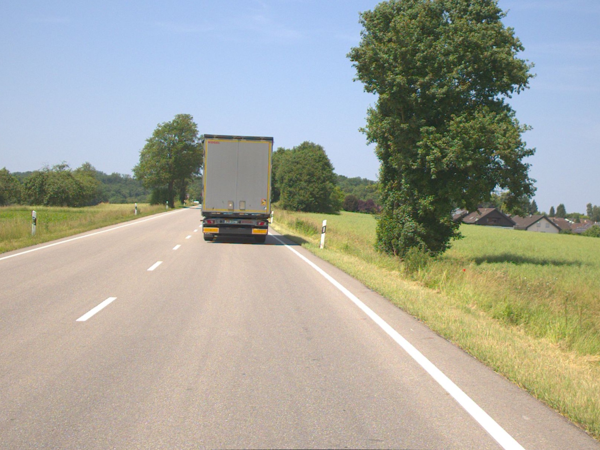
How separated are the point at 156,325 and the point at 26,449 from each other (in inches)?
310

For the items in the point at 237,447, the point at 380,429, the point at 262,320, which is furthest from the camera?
the point at 262,320

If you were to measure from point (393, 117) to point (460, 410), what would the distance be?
115 feet

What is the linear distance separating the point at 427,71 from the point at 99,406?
33.6 metres

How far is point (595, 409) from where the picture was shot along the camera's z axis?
9.49m

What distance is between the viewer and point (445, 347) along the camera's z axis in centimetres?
1391

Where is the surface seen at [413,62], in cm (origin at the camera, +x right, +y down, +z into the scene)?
(368, -527, 4179)

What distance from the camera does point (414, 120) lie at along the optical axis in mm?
43150

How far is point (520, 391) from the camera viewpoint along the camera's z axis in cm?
1065

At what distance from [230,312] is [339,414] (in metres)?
8.60

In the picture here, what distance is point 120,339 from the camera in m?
14.4

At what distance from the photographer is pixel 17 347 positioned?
13.5 m

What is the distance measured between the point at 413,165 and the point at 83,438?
34.0 m

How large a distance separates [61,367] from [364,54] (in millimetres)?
31215

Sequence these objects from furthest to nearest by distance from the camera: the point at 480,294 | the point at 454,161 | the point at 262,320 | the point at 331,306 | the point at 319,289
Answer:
the point at 454,161 → the point at 480,294 → the point at 319,289 → the point at 331,306 → the point at 262,320

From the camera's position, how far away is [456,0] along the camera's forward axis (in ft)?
146

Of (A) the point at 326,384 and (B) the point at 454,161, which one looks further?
(B) the point at 454,161

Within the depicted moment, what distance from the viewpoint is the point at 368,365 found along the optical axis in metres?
12.3

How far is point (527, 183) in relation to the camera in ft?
141

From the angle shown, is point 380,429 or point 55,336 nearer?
point 380,429

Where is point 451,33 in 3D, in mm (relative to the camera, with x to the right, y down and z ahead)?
(5253, -6579, 44511)

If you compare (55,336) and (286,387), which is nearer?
(286,387)

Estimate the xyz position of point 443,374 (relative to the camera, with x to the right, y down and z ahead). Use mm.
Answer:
(1290, 1343, 11580)
